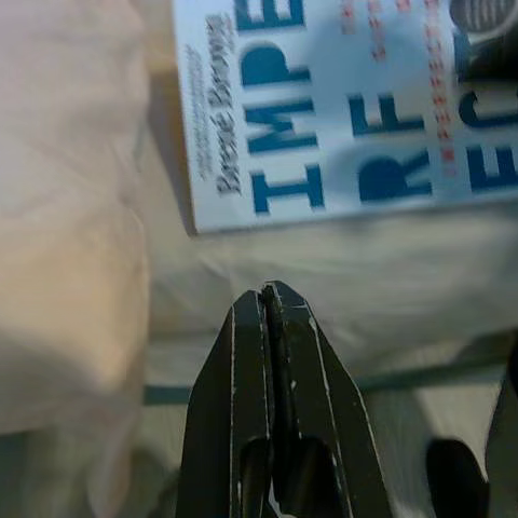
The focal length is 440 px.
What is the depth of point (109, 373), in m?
0.162
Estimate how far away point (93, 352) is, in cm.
15.9
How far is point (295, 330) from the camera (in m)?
0.081
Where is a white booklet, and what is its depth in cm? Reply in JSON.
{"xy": [329, 108], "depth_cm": 24.4}
